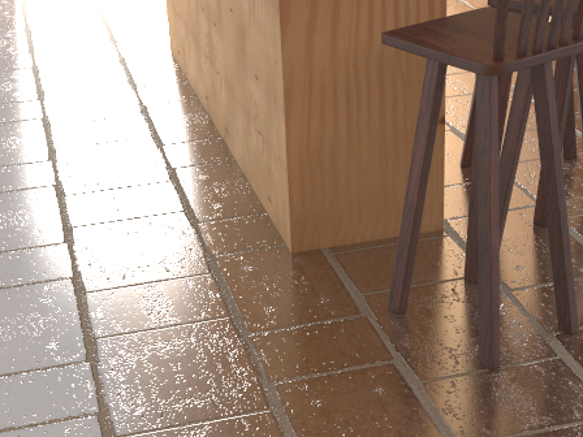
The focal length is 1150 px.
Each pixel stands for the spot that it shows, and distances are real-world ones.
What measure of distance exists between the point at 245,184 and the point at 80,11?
2988 mm

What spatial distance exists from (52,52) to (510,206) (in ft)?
9.91

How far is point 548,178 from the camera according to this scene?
10.3ft

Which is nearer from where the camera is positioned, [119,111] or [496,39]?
[496,39]

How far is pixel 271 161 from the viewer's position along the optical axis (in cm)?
394

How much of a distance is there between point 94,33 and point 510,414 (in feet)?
13.8

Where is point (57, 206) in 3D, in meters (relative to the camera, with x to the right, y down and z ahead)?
(-0.87, -0.05, 4.28)

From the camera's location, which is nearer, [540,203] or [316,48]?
[316,48]

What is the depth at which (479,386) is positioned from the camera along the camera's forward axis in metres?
3.06

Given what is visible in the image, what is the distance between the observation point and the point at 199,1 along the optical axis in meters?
4.92

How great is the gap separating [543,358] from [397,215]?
2.87 ft

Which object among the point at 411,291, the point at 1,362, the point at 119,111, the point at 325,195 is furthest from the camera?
the point at 119,111

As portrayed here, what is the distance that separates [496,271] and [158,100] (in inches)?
104

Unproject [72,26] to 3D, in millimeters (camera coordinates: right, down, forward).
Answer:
(-1256, -1098, 6617)

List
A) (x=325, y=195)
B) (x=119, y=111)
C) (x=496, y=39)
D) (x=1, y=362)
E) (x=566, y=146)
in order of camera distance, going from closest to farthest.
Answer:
(x=496, y=39), (x=1, y=362), (x=325, y=195), (x=566, y=146), (x=119, y=111)

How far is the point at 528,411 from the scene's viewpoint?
2945 mm

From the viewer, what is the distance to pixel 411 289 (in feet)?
11.7

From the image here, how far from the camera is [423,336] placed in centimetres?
331

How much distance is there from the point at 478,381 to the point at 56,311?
1315 mm

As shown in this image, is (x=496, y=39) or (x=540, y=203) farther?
(x=540, y=203)

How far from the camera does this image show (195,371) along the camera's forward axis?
319 cm

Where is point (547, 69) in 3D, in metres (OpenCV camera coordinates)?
(0.66, -0.39, 3.01)

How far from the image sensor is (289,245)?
385 cm
